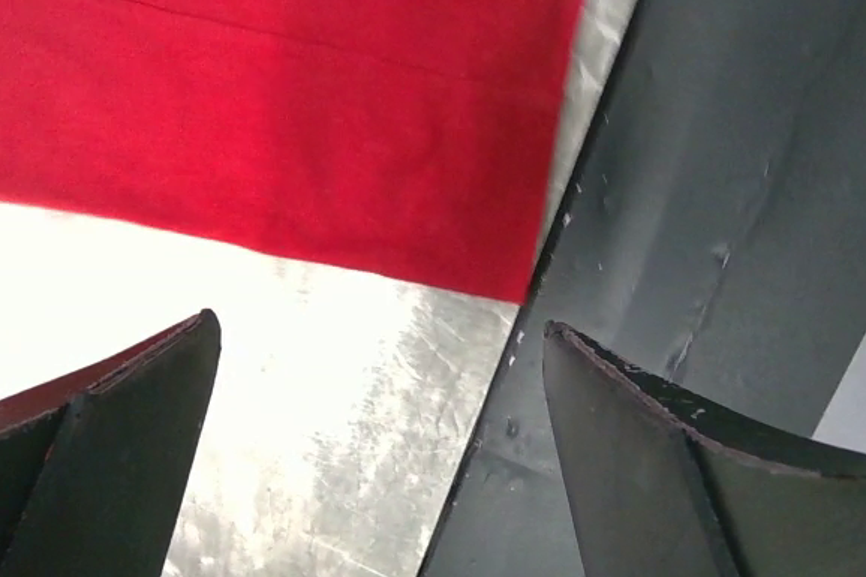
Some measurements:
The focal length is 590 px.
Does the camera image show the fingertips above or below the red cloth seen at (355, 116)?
Below.
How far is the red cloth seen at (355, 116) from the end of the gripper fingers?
124 millimetres.
